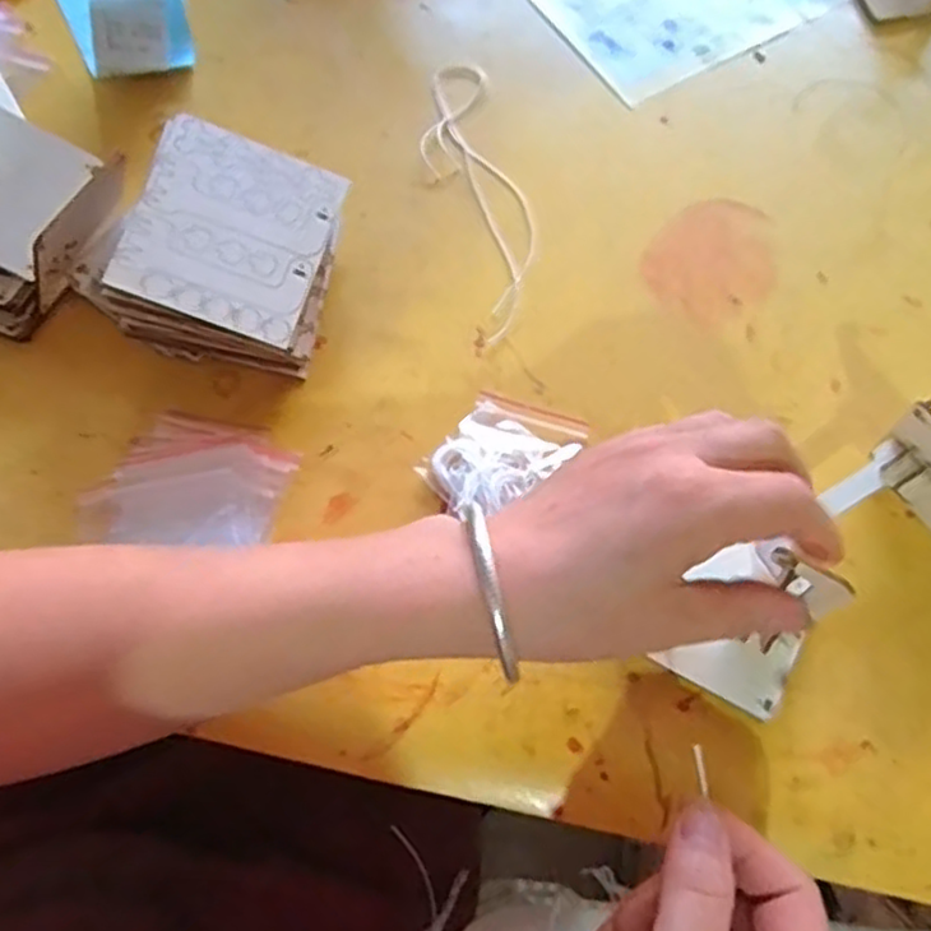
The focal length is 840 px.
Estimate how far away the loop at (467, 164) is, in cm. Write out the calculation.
Endpoints: (441, 68), (513, 321)
Physical size ≈ 15.3 cm
Size in pixels = sqrt((513 - 441)^2 + (321 - 68)^2) = 263 px
Distance from the camera = focal length * physical size / size in pixels = 840 * 15.3 / 263 = 48.9 cm
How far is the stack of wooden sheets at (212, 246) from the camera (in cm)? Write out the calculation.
Endpoints: (78, 263), (311, 357)
Physical size ≈ 12.9 cm
Size in pixels = sqrt((311 - 78)^2 + (357 - 263)^2) = 251 px
Distance from the camera = focal length * physical size / size in pixels = 840 * 12.9 / 251 = 43.2 cm
